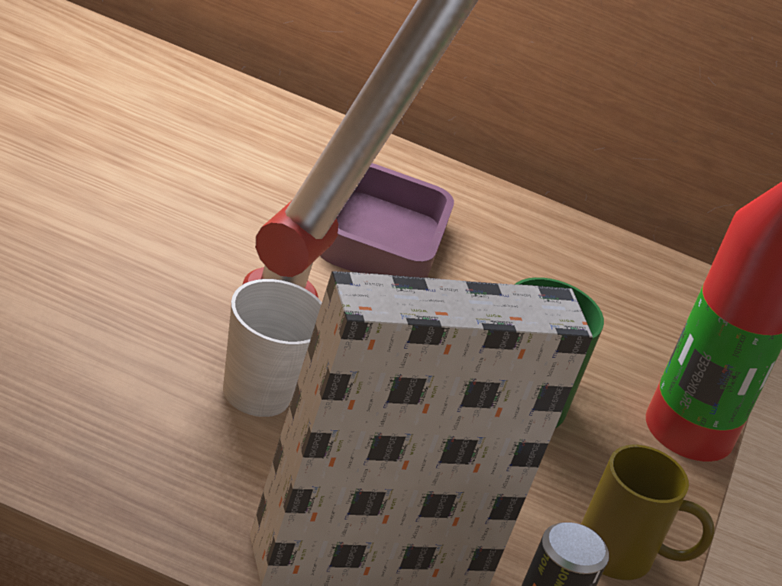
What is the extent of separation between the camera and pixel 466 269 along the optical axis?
2.05 m

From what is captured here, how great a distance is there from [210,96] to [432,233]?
29.2cm

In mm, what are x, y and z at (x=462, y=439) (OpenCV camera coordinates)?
(55, 112, 1578)

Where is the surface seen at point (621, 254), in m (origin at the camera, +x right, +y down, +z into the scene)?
(0.240, -0.040, 2.148)

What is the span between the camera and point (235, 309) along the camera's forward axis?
175.0cm

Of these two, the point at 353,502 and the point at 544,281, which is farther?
the point at 544,281

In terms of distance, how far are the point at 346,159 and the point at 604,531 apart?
15.13 inches

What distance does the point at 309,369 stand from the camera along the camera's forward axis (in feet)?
5.09

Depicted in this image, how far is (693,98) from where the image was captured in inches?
84.49

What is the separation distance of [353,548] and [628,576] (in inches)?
10.40

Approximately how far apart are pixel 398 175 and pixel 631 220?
301 millimetres

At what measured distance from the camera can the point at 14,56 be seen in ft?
7.03

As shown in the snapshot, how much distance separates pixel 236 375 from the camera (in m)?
1.77

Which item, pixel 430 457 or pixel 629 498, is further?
pixel 629 498

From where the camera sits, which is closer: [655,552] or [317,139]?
[655,552]

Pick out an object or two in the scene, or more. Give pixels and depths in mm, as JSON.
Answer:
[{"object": "cup", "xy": [263, 359], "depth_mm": 1746}, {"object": "tray", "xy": [390, 225], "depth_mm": 2073}]

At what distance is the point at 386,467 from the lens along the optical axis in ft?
5.18

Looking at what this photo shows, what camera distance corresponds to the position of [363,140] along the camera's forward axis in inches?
69.01
